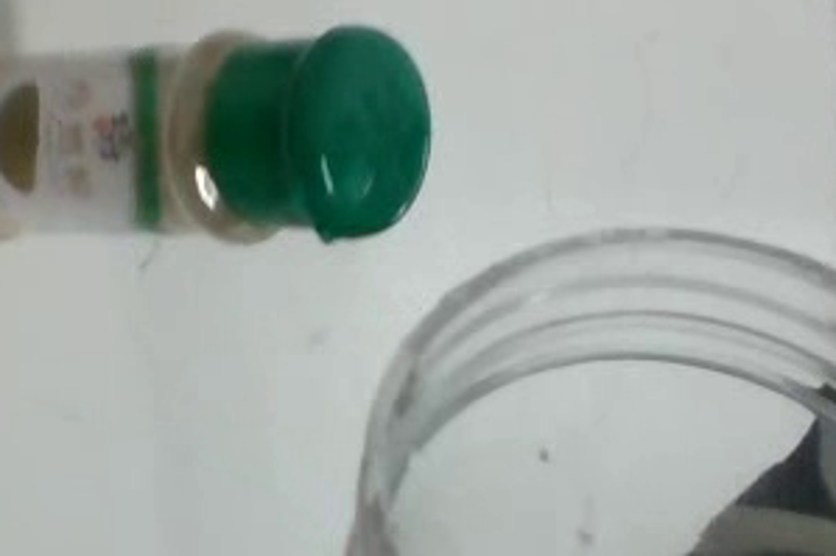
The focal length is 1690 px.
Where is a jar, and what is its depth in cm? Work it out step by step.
Pixel: (236, 138)
Edges: (160, 49), (166, 230)
Size in pixels = √((166 − 160)² + (230 − 49)²) = 181 px
Real size ≈ 3.2 cm
Depth = focal length × real size / size in pixels = 1690 × 3.2 / 181 = 29.9 cm
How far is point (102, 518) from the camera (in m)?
0.391
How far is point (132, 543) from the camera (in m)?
0.400
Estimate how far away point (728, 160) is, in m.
0.665
